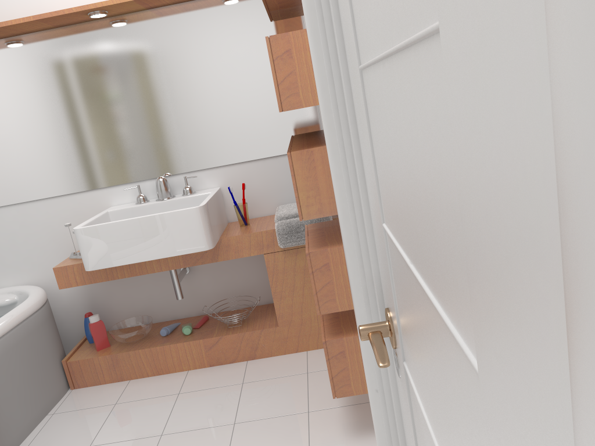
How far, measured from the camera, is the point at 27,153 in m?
2.92

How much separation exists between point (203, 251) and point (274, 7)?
124cm

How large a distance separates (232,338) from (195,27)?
1.69m

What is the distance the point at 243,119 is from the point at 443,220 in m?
2.61

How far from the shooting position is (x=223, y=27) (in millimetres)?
2759

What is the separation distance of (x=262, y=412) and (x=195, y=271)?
3.45 ft

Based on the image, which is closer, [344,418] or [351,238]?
[351,238]

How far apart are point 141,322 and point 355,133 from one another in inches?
102

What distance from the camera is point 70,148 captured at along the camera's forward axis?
292cm

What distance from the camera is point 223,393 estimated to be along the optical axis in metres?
2.55

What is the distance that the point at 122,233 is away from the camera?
2471 millimetres

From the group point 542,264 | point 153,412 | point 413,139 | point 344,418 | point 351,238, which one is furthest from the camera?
point 153,412

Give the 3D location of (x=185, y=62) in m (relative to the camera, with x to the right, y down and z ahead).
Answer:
(-0.61, -0.87, 2.80)

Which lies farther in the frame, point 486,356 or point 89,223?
point 89,223

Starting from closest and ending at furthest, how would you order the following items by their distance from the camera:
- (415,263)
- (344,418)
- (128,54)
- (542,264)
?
(542,264) → (415,263) → (344,418) → (128,54)

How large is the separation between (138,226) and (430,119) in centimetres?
229

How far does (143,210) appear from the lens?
2864 millimetres

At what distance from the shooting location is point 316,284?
1867mm

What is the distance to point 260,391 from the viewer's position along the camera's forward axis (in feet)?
8.22

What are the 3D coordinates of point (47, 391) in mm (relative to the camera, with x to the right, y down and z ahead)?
(-1304, 879, 2693)

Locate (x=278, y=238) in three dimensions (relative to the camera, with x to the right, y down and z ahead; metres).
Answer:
(-0.10, 0.08, 2.63)

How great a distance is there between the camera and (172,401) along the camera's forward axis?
2563mm

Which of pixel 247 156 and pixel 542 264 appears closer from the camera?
pixel 542 264
